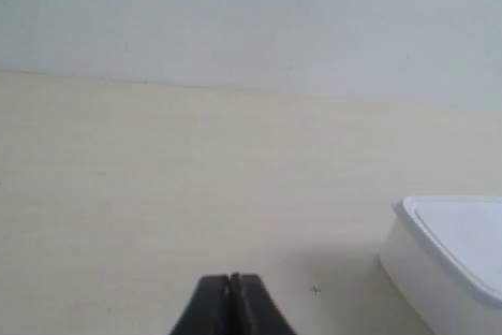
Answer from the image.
the white container near x=484, y=272 lateral side: right
the white container near x=484, y=272 distance along gripper axis (inches): 10.0
